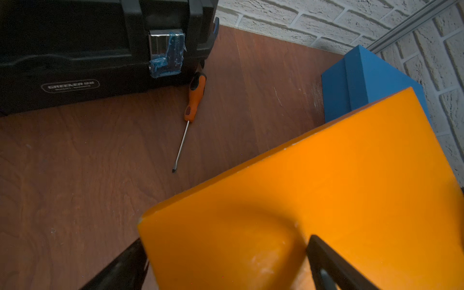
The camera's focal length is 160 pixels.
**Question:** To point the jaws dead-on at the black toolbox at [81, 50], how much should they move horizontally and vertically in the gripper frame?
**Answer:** It's 16.0 cm left and 9.6 cm up.

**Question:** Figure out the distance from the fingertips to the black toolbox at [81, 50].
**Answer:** It measures 23.3 cm.

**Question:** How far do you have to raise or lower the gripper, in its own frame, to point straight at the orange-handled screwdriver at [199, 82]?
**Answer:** You'd move 5.1 cm up.

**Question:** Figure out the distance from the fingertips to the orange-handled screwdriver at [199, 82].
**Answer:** It measures 28.9 cm.

